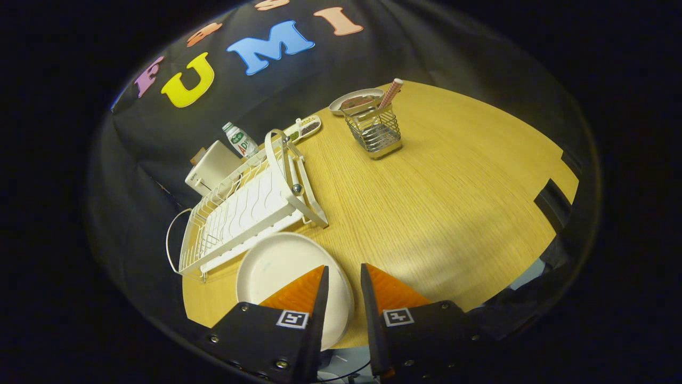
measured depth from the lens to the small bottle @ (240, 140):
0.420 m
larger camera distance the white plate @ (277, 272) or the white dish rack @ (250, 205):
The white dish rack
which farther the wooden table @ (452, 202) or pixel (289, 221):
Pixel (289, 221)
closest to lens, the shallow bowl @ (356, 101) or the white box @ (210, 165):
The white box
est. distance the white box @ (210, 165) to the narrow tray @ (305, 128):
0.319 m
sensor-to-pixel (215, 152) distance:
0.420 m
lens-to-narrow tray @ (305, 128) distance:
0.499 m
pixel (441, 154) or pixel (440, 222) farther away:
Pixel (441, 154)
